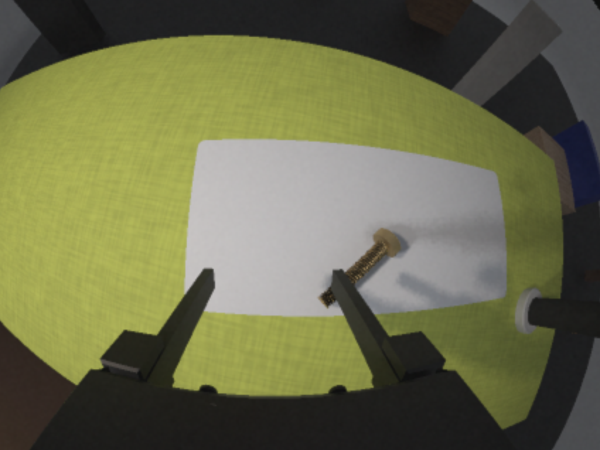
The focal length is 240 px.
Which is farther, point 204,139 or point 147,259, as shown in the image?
point 204,139

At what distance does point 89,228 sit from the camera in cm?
27.2

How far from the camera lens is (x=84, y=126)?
298 mm

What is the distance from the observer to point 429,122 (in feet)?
1.171

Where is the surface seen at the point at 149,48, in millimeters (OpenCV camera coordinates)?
(-298, -370, 339)

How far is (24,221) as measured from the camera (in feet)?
0.832

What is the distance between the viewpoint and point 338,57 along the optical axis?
1.193 ft

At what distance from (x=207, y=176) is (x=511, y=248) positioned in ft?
1.750

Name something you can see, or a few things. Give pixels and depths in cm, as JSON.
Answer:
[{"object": "bolt", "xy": [367, 261], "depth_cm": 27.7}]

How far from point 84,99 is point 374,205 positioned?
1.911ft

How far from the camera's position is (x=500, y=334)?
1.007 ft

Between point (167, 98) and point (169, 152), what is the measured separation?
0.355 ft

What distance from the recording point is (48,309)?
0.237 m

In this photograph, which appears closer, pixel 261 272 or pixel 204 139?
pixel 261 272

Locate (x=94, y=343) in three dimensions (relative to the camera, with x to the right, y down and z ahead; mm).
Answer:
(-310, 180, 242)

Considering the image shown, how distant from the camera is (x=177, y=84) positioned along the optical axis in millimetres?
326

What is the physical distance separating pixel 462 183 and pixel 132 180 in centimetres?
51.6
